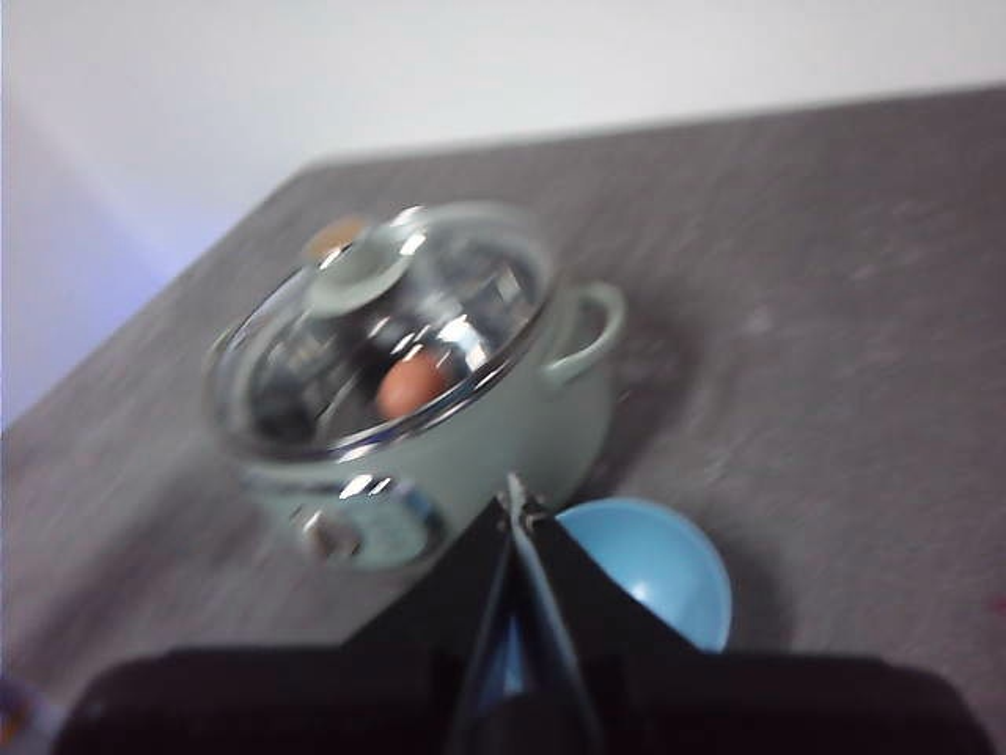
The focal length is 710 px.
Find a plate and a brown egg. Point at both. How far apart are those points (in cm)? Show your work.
Plate: pixel (653, 568), depth ≈ 38.6 cm
Brown egg: pixel (417, 383), depth ≈ 47.4 cm
Difference in the image plane ≈ 17.3 cm
Depth difference = 47.4 − 38.6 = 8.8 cm
Straight-line distance = √(difference in the image plane² + depth difference²) = √(17.3² + 8.8²) = 19.4 cm
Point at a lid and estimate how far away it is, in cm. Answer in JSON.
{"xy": [385, 323], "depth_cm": 53.2}
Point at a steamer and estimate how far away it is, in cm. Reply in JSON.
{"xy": [473, 427], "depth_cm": 36.9}
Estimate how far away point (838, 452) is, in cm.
42.5
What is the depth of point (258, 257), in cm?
90.7
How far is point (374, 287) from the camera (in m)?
0.41
